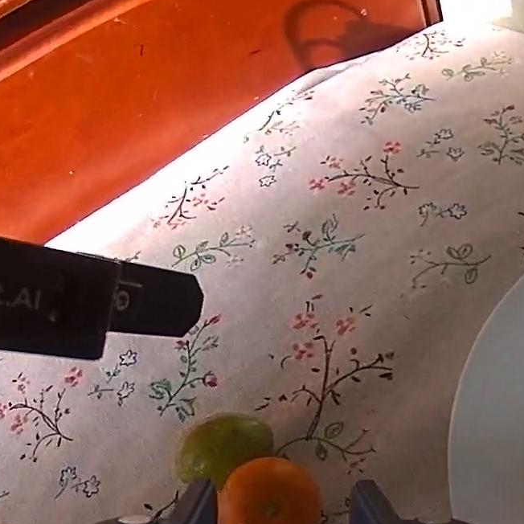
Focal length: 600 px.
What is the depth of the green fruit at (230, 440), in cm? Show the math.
Physical size ≈ 3.6 cm
Endpoints: (176, 476), (260, 421)
Size in the image = √((260 − 176)² + (476 − 421)²) = 100 px
Distance = focal length × physical size / size in the image = 600 × 3.6 / 100 = 21.6 cm
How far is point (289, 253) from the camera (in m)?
0.282
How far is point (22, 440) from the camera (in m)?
0.260
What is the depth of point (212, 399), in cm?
24.3
